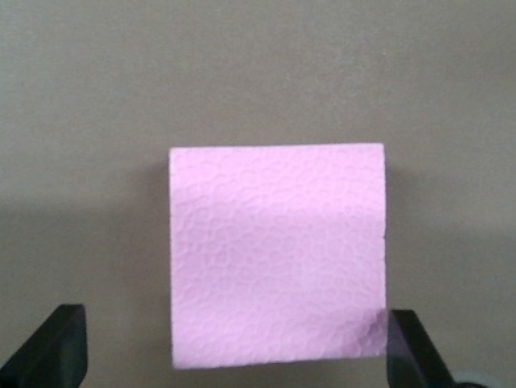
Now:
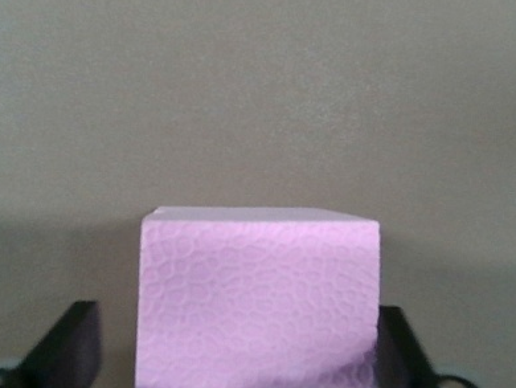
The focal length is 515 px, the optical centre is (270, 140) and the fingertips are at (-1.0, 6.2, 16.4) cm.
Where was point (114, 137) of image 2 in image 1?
[141, 87]
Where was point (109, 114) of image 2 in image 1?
[135, 66]
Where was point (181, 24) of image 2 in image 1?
out of view
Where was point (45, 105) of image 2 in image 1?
[77, 60]
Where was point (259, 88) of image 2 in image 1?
[273, 35]
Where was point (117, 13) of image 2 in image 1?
out of view
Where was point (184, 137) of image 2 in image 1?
[205, 84]
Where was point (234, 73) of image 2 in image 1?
[249, 22]
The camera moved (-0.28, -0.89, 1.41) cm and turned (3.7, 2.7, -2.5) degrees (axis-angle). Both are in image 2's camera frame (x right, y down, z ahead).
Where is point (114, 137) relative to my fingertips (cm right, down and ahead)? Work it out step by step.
Same point in image 1: (141, 87)
Lens distortion: small
Without the rotation = (141, 87) rotated by (-3.7, -2.7, 2.5) degrees = (117, 114)
Disparity in y = 114 - 137 = -23 px
Pixels from centre = 114 - 140 = -26 px
Depth = (focal length · move down - pixels from centre · move ahead) / disparity = (515 · (-0.89) - (-26) · 1.41) / (-23) = (-458.35 - (-36.66)) / (-23) = -421.69 / (-23) = 18.3 cm
Right of the camera = (x - centre x) · depth / focal length = (114 - 270) · 18.3 / 515 = -5.5 cm
Down from the camera = (y - centre y) · depth / focal length = (137 - 140) · 18.3 / 515 = -0.1 cm
Offset = (right, down, depth) - fingertips = (-5.5, -0.1, 18.3) - (-1.0, 6.2, 16.4) = (-4.5, -6.3, 1.9) cm
Between the fingers? no
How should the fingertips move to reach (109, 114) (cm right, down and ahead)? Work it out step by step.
Same point in image 1: (135, 66)
Lens distortion: small
Without the rotation = (135, 66) rotated by (-3.7, -2.7, 2.5) degrees = (113, 93)
Disparity in y = 93 - 114 = -21 px
Pixels from centre = 93 - 140 = -47 px
Depth = (focal length · move down - pixels from centre · move ahead) / disparity = (515 · (-0.89) - (-47) · 1.41) / (-21) = (-458.35 - (-66.27)) / (-21) = -392.08 / (-21) = 18.7 cm
Right of the camera = (x - centre x) · depth / focal length = (109 - 270) · 18.7 / 515 = -5.8 cm
Down from the camera = (y - centre y) · depth / focal length = (114 - 140) · 18.7 / 515 = -0.9 cm
Offset = (right, down, depth) - fingertips = (-5.8, -0.9, 18.7) - (-1.0, 6.2, 16.4) = (-4.8, -7.1, 2.3) cm
Between the fingers? no
